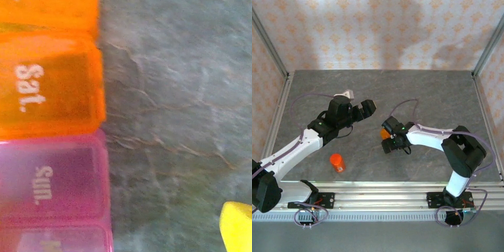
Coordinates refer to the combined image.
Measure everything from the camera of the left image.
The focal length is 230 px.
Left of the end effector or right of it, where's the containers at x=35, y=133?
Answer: left
